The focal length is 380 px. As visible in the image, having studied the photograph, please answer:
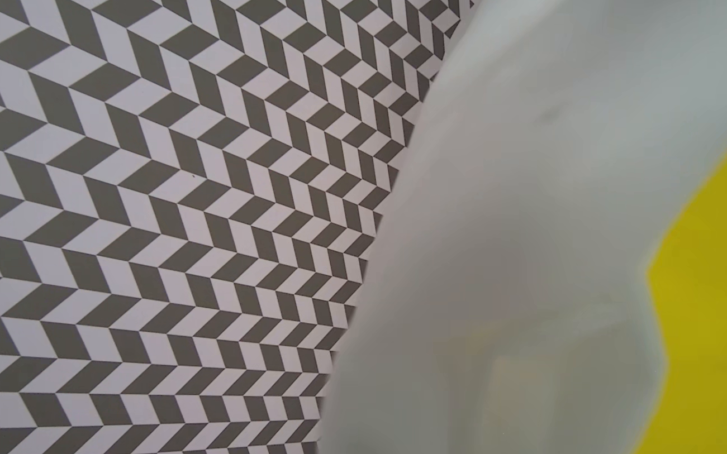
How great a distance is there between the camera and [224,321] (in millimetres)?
380

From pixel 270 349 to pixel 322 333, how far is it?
66 mm

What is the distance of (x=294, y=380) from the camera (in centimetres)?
45.0

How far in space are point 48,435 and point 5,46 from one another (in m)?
0.296

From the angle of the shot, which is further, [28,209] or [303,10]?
[303,10]

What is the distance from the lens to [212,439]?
16.06 inches

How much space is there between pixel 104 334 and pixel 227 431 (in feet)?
0.563

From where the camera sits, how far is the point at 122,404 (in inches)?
13.65

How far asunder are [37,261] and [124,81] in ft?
0.484

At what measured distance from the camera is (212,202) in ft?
1.129

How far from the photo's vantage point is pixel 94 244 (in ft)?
0.987

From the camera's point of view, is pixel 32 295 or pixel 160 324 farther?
pixel 160 324

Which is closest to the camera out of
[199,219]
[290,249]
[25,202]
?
[25,202]

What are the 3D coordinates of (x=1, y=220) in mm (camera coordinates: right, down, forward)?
(-266, -5, 266)

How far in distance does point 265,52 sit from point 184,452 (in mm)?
388

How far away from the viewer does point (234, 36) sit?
320 millimetres

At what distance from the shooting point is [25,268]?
0.281 metres

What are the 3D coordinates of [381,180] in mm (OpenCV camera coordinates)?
(22, -53, 454)

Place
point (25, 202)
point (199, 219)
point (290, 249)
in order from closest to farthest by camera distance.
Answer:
point (25, 202), point (199, 219), point (290, 249)

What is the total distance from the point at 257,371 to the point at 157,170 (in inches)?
9.08

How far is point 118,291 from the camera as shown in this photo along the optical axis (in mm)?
320

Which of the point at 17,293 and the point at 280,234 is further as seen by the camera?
the point at 280,234

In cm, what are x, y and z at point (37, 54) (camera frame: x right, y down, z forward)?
(-23.5, -11.6, 25.8)
